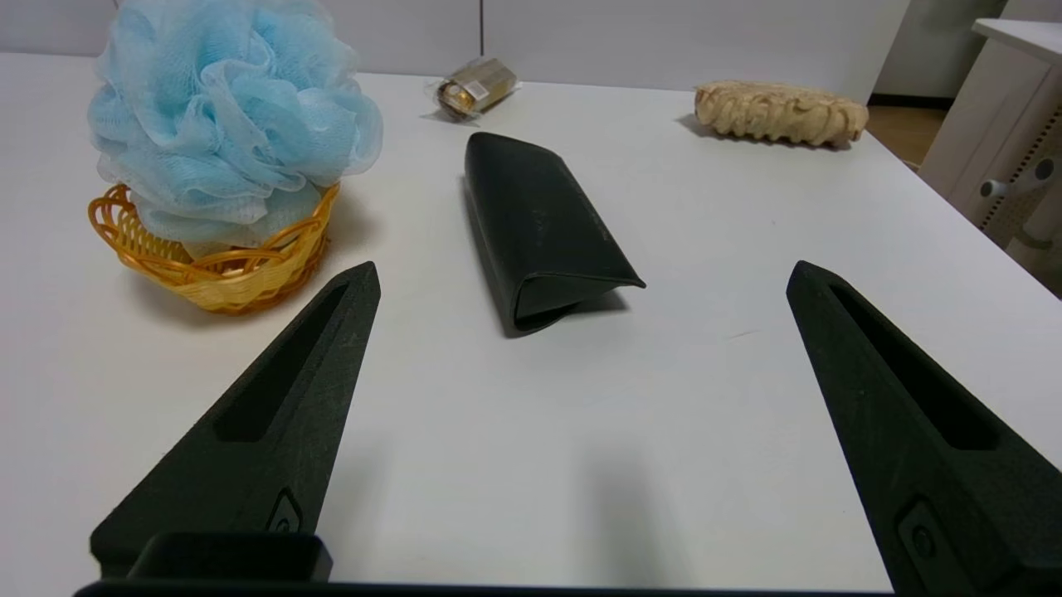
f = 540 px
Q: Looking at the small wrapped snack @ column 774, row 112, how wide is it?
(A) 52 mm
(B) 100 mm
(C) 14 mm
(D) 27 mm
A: (A) 52 mm
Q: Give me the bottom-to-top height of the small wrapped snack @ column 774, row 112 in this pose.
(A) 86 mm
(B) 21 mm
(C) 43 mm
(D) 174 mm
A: (C) 43 mm
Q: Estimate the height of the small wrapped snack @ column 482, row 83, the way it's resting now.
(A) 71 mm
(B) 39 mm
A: (B) 39 mm
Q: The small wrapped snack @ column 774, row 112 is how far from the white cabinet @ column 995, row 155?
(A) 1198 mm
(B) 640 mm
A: (A) 1198 mm
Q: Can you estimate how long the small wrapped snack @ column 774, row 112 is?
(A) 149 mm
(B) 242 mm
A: (A) 149 mm
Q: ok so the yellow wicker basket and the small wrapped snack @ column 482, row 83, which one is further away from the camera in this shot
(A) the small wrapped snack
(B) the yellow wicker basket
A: (A) the small wrapped snack
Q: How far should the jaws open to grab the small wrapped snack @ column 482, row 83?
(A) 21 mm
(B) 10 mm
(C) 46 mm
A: (C) 46 mm
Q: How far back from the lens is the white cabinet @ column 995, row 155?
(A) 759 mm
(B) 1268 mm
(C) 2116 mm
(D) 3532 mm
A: (B) 1268 mm
